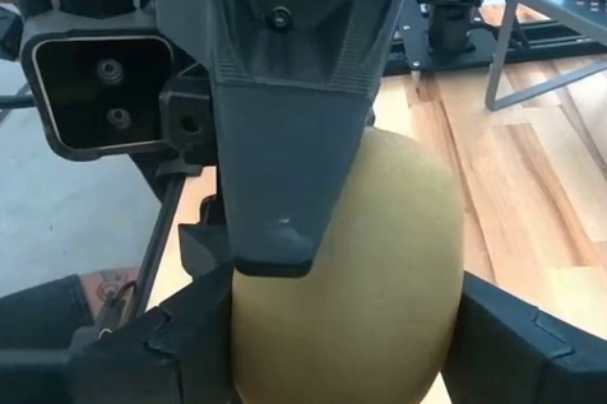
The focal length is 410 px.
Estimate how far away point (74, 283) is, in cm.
70.2
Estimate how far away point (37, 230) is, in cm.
175.1
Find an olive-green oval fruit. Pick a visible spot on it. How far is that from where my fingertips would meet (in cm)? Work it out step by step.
Where the fingertips would meet: at (342, 271), depth ≈ 10.9 cm
Olive-green oval fruit: at (341, 330), depth ≈ 7.2 cm
Ahead = object depth - fingertip depth = 7.2 - 10.9 = -3.7 cm
Right of the fingertips ≈ -0.4 cm
Down from the fingertips ≈ 0.4 cm
Total distance = √(ahead² + right² + down²) = √((-3.7)² + (-0.4)² + 0.4²) = 3.7 cm
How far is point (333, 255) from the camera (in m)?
0.073
